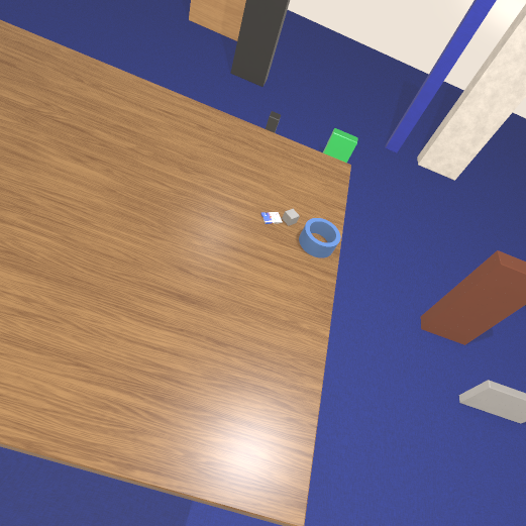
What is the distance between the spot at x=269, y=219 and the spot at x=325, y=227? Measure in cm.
roughly 16 centimetres
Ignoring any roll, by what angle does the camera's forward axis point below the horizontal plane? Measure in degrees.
roughly 49 deg
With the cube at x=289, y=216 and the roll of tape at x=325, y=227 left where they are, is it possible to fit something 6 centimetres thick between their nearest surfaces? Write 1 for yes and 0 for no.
0
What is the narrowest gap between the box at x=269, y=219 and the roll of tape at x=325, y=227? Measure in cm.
roughly 6 centimetres
